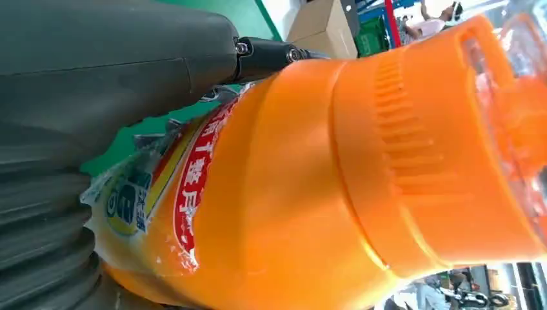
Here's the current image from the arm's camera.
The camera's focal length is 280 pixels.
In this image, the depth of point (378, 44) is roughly 98.9 inches.
